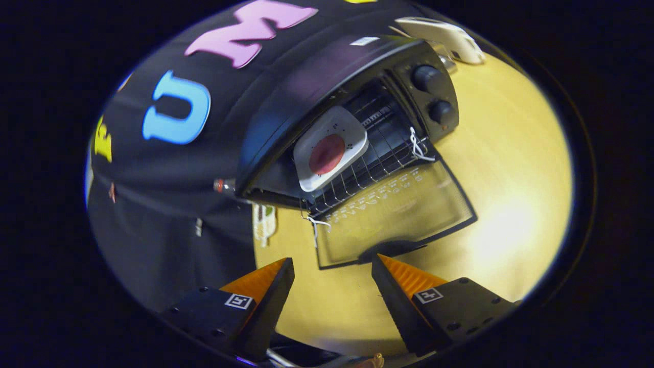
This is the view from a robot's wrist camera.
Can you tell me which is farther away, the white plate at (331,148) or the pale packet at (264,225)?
the pale packet
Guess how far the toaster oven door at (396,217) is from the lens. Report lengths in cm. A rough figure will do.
approximately 25 cm
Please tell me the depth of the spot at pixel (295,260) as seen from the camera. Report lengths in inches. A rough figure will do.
approximately 15 in
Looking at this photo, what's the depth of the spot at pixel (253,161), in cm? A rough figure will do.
approximately 19 cm
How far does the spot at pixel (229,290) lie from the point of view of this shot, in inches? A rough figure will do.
approximately 3 in
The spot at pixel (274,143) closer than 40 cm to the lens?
yes
